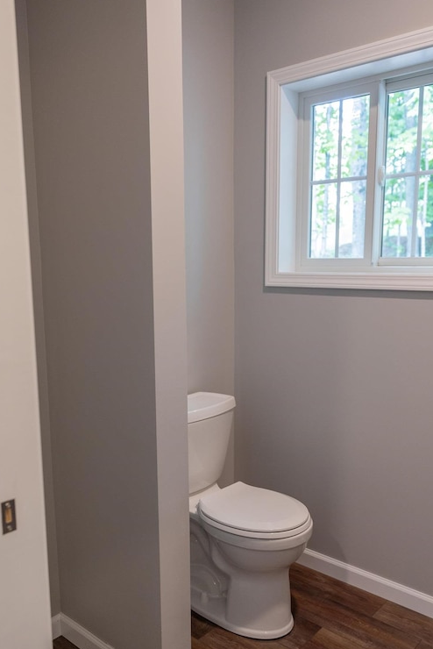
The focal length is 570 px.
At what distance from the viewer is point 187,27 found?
2.44 metres

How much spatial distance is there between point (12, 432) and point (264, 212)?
189cm

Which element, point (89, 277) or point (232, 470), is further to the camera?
point (232, 470)

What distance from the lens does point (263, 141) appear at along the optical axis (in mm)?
2627

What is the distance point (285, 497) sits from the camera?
89.0 inches

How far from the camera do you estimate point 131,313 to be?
5.69ft

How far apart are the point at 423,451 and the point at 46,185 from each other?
1.71 meters

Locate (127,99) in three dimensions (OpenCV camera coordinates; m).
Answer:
(-0.25, -0.63, 1.66)

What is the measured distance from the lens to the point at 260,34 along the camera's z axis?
2.59 m

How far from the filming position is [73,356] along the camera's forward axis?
197 centimetres

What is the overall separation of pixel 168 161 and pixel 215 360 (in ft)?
4.06

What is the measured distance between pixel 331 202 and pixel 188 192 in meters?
0.66

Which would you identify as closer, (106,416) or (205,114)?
(106,416)

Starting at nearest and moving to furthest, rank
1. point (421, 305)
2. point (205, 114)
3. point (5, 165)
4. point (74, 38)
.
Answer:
1. point (5, 165)
2. point (74, 38)
3. point (421, 305)
4. point (205, 114)

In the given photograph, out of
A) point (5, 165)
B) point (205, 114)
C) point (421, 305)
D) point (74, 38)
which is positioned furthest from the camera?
point (205, 114)

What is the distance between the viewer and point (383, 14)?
2.20m

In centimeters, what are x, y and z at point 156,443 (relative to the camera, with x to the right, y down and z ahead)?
(-18, 36, 171)

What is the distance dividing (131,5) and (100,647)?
6.75ft

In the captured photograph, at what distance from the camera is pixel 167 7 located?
1.64 meters

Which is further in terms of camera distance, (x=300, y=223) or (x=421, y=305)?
(x=300, y=223)

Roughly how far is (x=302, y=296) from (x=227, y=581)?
1236 millimetres

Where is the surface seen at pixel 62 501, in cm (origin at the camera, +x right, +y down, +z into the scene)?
(-57, 66, 210)

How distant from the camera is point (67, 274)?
6.37 ft
